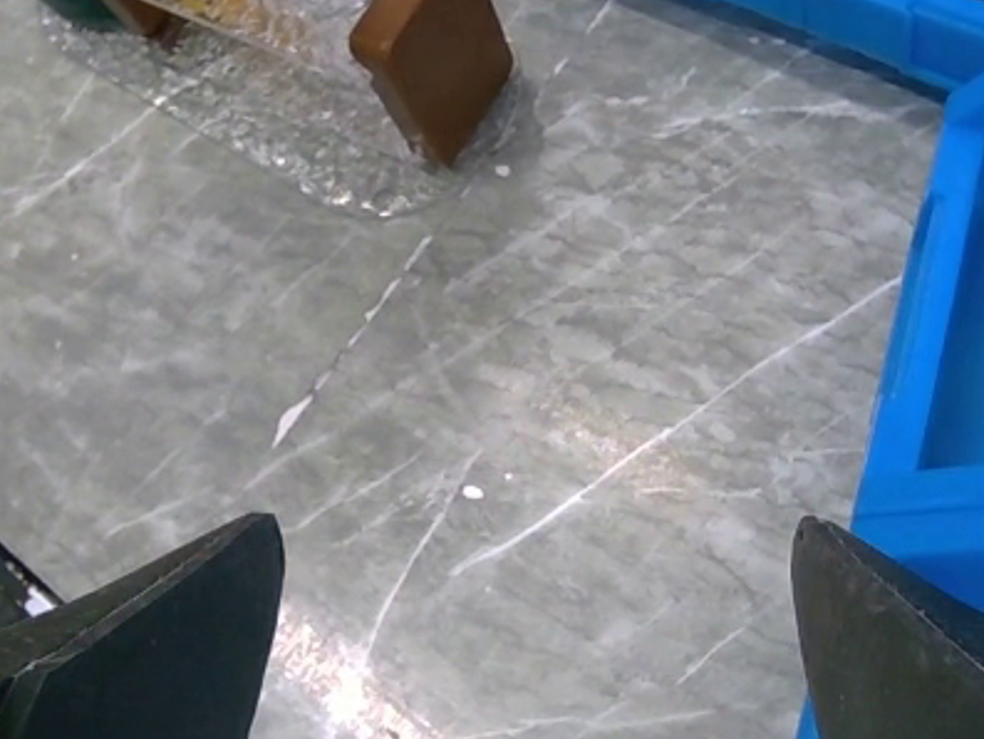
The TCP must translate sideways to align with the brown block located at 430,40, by 0.049m to the left.
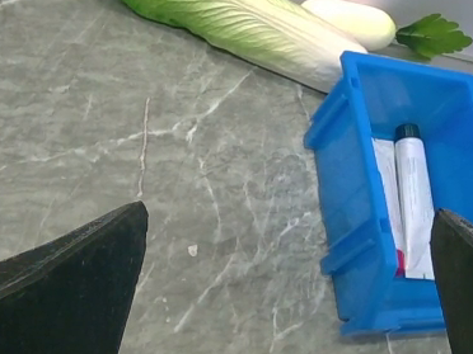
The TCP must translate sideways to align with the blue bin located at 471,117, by 0.167m to the right.
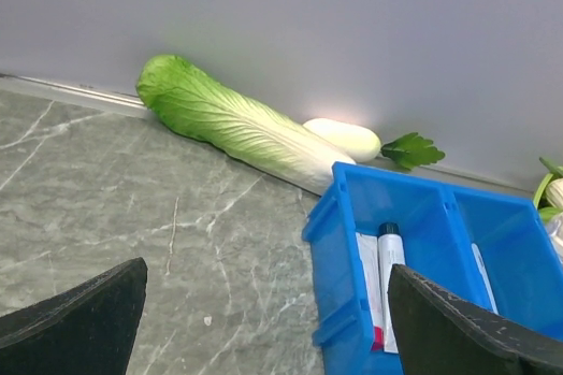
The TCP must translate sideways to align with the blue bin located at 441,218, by 0.193m to the right.
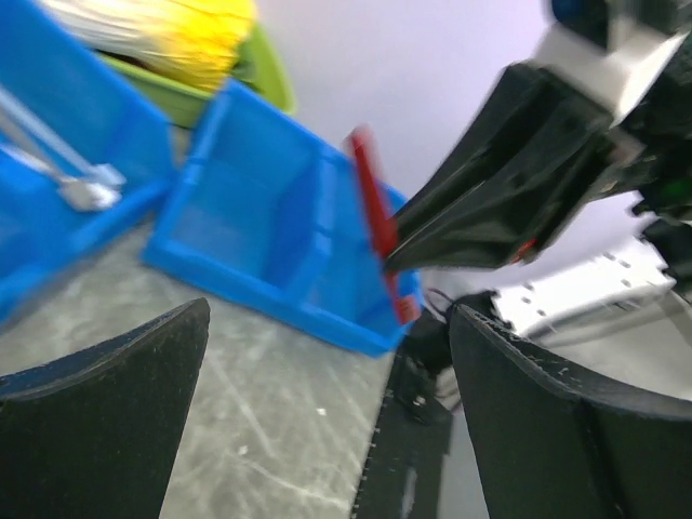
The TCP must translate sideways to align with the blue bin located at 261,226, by 0.110m to the left.
